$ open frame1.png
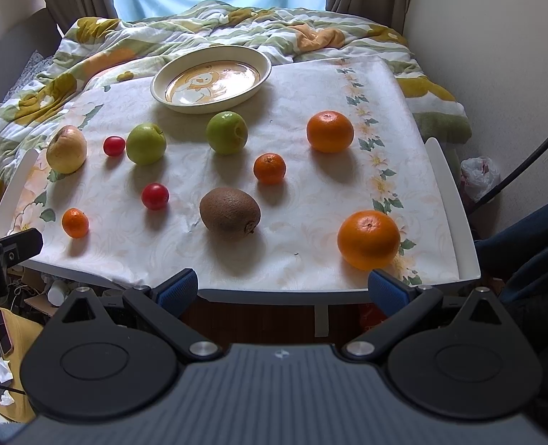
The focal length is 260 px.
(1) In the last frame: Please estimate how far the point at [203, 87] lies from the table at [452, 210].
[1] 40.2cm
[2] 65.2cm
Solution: [1] 40.2cm
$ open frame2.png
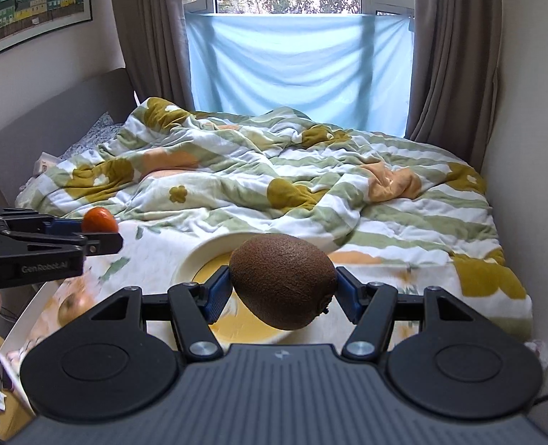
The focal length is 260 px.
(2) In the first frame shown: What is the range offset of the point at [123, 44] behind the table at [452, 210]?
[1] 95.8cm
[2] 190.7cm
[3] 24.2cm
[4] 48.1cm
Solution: [4] 48.1cm
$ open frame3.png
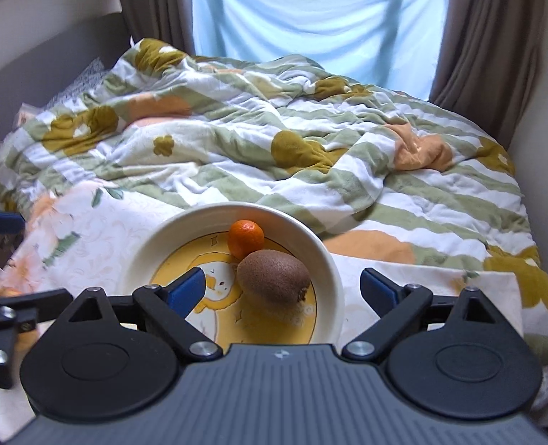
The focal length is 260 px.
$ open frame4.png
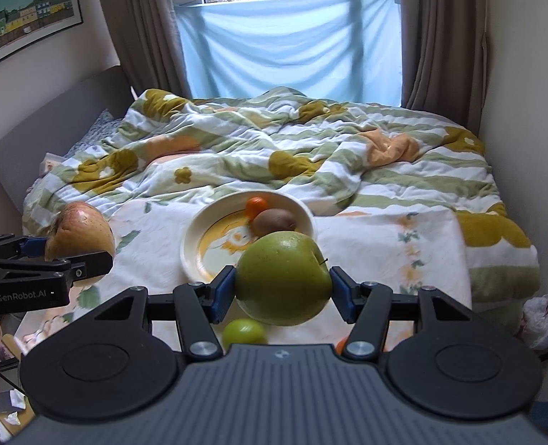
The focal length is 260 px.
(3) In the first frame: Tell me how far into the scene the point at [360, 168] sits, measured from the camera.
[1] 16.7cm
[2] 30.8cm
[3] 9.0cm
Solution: [2] 30.8cm
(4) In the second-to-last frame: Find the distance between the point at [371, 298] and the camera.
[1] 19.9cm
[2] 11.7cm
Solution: [2] 11.7cm
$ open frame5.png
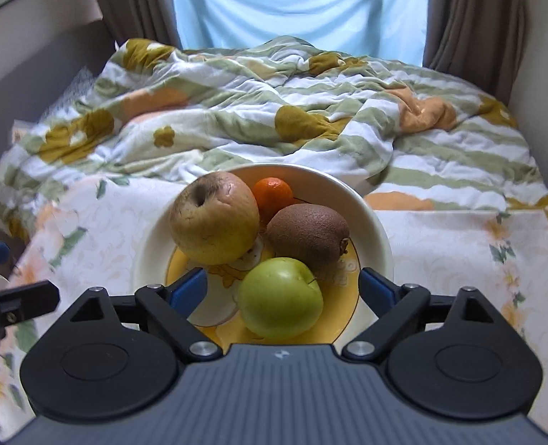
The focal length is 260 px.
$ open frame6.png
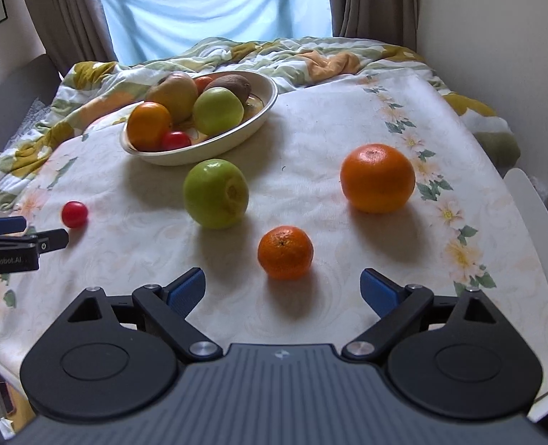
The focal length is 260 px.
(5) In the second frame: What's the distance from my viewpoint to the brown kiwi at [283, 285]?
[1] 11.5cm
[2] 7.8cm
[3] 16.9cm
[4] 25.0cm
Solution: [1] 11.5cm
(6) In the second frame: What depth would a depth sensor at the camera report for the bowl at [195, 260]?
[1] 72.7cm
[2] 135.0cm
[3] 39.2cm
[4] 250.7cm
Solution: [3] 39.2cm
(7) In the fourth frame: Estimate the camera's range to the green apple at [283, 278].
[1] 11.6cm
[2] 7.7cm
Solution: [1] 11.6cm
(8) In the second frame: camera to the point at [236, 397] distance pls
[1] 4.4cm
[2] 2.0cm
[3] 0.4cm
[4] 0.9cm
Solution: [1] 4.4cm
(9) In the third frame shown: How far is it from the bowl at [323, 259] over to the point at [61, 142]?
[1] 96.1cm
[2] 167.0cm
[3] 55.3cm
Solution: [1] 96.1cm
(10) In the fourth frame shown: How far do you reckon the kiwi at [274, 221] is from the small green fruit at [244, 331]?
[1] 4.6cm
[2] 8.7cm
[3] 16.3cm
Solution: [3] 16.3cm
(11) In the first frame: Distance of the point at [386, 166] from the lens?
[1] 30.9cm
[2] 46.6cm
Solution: [1] 30.9cm
